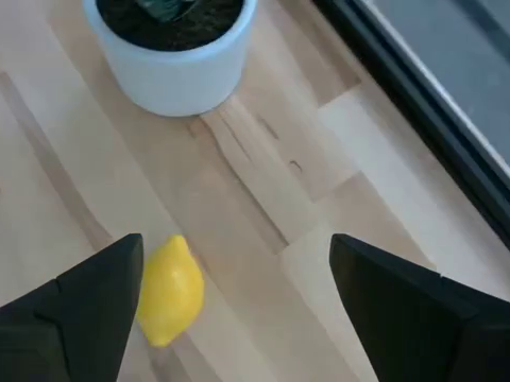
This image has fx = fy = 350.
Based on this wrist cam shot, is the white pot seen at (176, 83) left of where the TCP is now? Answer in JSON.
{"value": true}
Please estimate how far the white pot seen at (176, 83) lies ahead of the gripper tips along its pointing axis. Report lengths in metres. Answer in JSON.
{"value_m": 0.117}
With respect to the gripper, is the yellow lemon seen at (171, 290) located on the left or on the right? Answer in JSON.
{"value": "left"}
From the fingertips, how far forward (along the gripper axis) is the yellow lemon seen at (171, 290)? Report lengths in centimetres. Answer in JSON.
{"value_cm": 6.5}
